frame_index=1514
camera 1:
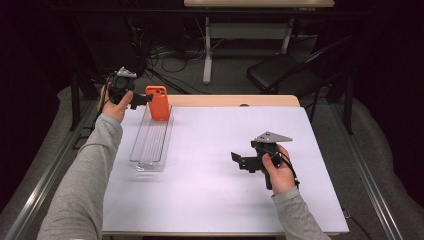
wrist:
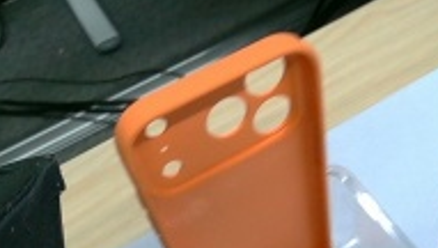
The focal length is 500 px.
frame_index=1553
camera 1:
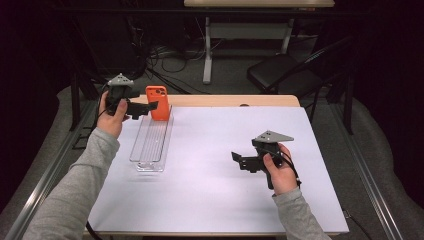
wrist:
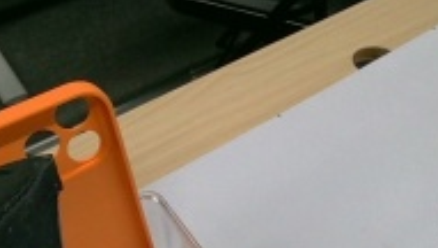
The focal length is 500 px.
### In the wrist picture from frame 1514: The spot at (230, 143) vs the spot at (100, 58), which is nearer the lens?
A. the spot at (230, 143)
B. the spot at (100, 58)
A. the spot at (230, 143)

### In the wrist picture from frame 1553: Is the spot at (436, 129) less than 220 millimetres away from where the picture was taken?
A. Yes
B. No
B. No

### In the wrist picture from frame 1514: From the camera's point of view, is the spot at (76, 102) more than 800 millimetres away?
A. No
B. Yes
B. Yes

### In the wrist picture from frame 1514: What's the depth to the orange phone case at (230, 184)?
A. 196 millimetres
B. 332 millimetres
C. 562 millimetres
A. 196 millimetres

